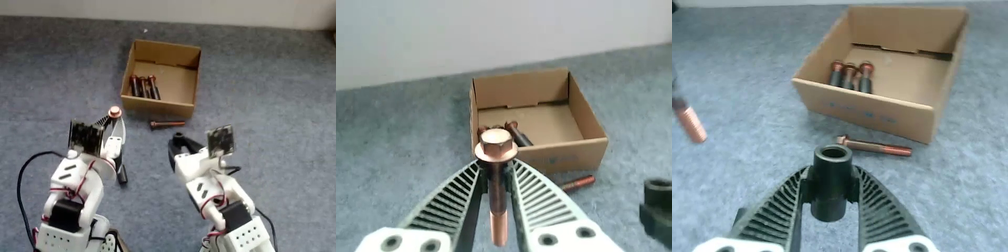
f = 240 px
Query: distance between the surface at <438, 117> and the bolt located at <497, 210> in millimeters?
Result: Around 276 millimetres, point to point.
Query: distance between the surface at <435, 123> and the surface at <359, 74> in millimeters?
Result: Around 195 millimetres, point to point.
Query: distance between the surface at <346, 239> and the surface at <497, 212> in millimeters?
Result: Around 205 millimetres, point to point.
Query: distance between the surface at <531, 53> and the surface at <567, 188> in millimeters?
Result: Around 309 millimetres, point to point.
Query: What's the camera depth reading for the bolt located at <497, 210> in millimeters?
Result: 134 millimetres from the camera.
Query: Check whether the distance from the camera to the surface at <346, 239> exceeds 530 millimetres. Write 1 for yes and 0 for no.
Result: 0
